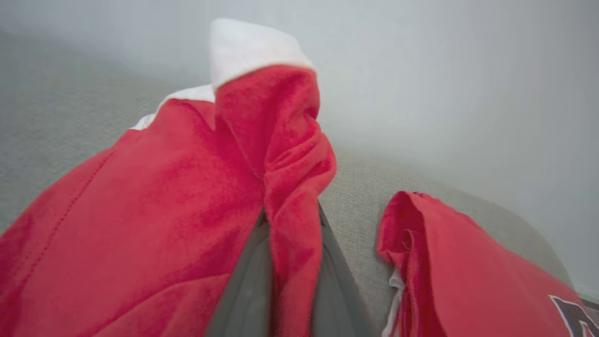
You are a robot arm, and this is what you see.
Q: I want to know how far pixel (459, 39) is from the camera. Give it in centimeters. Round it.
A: 27 cm.
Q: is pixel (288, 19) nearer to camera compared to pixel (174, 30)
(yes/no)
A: Yes.
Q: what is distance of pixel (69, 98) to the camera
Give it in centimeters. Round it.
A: 23 cm.
